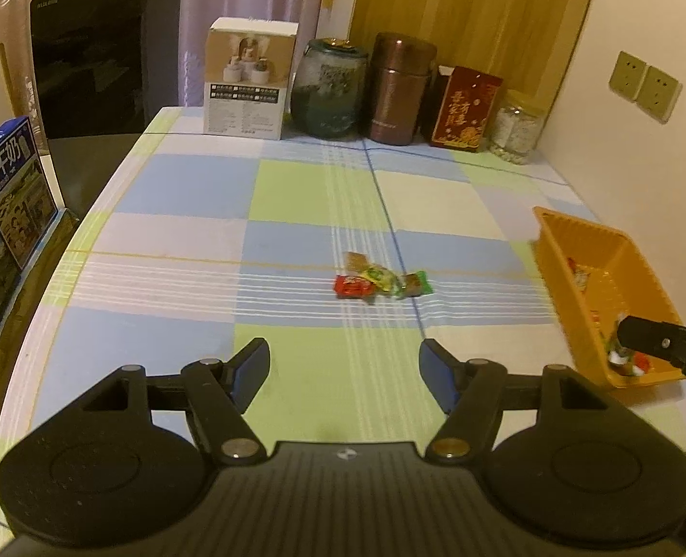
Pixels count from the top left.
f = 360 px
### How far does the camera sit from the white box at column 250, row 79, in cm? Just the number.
46.6

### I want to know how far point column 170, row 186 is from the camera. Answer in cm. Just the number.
42.1

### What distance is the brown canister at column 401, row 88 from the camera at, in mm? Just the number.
537

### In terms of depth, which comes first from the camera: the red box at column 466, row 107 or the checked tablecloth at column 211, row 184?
checked tablecloth

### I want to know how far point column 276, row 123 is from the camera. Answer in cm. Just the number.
52.6

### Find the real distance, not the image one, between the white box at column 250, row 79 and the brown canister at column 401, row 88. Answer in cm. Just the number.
24.9

